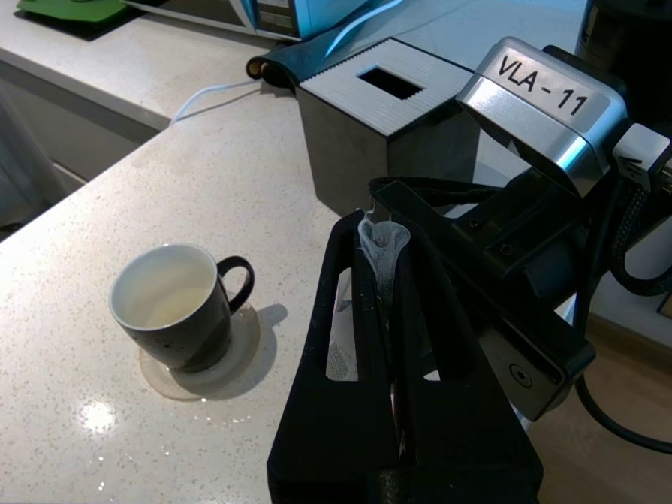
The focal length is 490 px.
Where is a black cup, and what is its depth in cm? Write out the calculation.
Position in the image: (173, 309)
Opposite edges: (118, 276), (230, 323)
Size in pixels = √((230 - 118)² + (323 - 276)²) = 121 px
Actual size ≈ 10.0 cm
Depth = focal length · actual size / size in pixels = 490 · 10.0 / 121 = 40.5 cm
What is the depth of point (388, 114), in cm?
41.2
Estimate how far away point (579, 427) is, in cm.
117.3
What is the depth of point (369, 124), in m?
0.407
